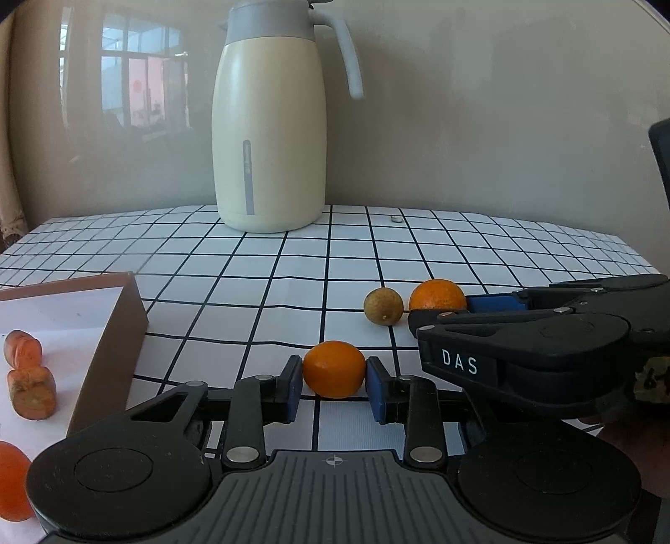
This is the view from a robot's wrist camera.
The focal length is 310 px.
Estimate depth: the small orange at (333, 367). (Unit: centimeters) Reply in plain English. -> The depth of the small orange at (333, 367) is 14.1 centimeters.
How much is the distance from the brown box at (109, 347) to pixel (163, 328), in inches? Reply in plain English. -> In the real scene, the brown box at (109, 347) and pixel (163, 328) are separated by 2.7 inches, point to point.
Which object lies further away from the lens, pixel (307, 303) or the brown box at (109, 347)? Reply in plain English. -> Between the brown box at (109, 347) and pixel (307, 303), the one that lies farther from the camera is pixel (307, 303).
